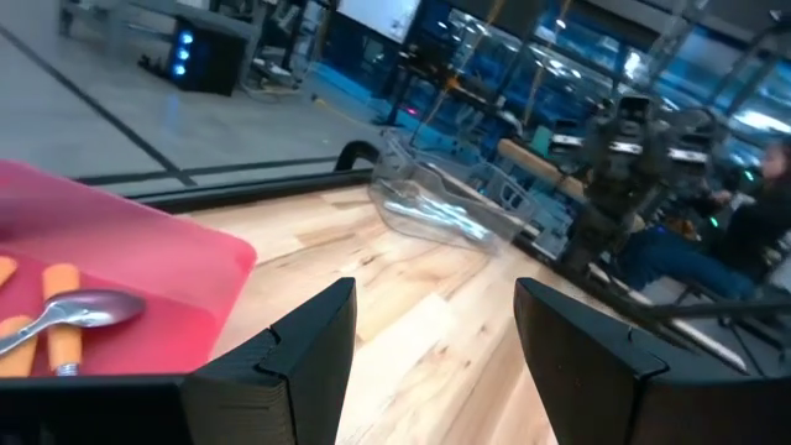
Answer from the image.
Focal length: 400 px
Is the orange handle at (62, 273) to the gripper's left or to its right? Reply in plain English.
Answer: In the photo, the orange handle at (62, 273) is found to the left of the gripper.
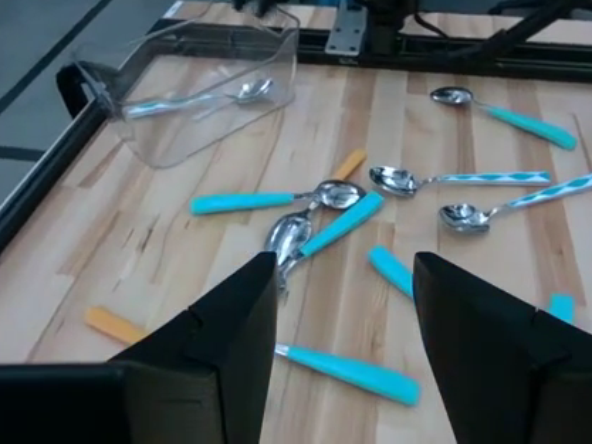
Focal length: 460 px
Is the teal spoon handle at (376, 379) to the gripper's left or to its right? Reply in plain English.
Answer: In the photo, the teal spoon handle at (376, 379) is found to the right of the gripper.
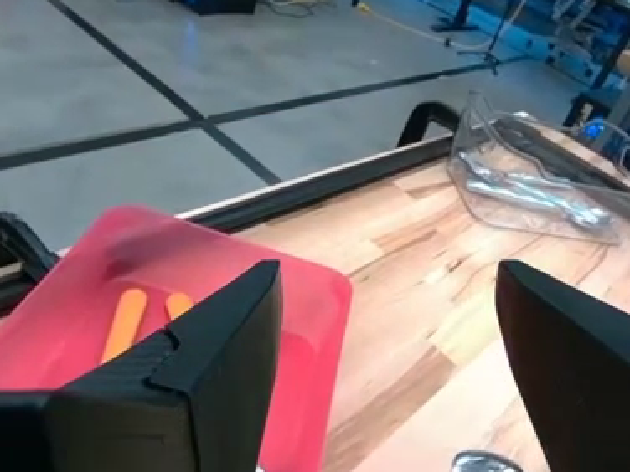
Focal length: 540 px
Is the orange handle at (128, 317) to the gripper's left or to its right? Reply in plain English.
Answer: In the photo, the orange handle at (128, 317) is found to the left of the gripper.
